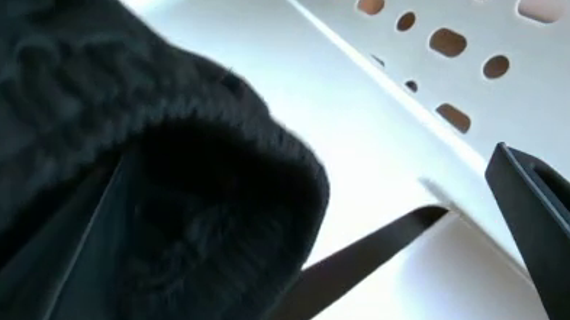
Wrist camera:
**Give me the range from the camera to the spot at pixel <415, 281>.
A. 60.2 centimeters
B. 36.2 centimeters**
A. 60.2 centimeters

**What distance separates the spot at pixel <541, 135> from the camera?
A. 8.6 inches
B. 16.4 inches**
A. 8.6 inches

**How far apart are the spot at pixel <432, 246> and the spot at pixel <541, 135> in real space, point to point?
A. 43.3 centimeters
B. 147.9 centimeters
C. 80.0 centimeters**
A. 43.3 centimeters

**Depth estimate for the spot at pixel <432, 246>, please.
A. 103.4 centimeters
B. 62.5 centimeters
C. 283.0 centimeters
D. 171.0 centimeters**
B. 62.5 centimeters

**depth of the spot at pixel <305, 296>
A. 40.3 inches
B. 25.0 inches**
B. 25.0 inches

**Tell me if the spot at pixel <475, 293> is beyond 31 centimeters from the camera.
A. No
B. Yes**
B. Yes

